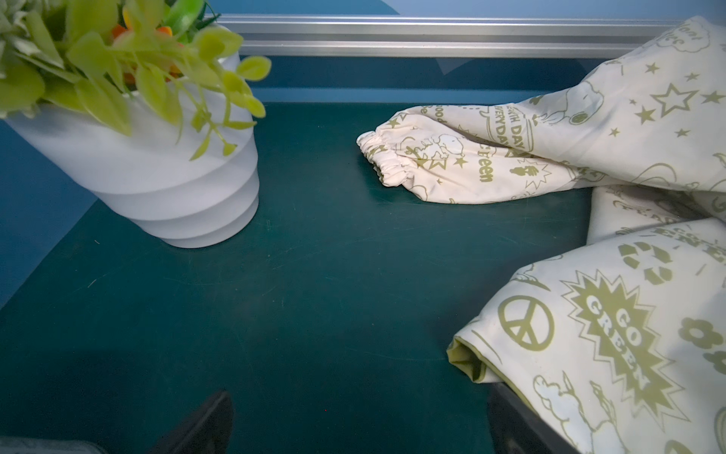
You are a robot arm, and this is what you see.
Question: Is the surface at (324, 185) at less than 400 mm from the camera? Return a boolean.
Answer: True

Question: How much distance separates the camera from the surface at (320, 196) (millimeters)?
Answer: Roughly 242 mm from the viewpoint.

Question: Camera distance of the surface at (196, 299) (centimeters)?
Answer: Depth: 17.9 cm.

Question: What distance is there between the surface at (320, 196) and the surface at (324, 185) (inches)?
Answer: I'd say 0.6 in.

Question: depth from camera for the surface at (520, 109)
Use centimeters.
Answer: The surface at (520, 109) sits about 24.5 cm away.

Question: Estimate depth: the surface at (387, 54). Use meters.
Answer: It's roughly 0.290 m from the lens.

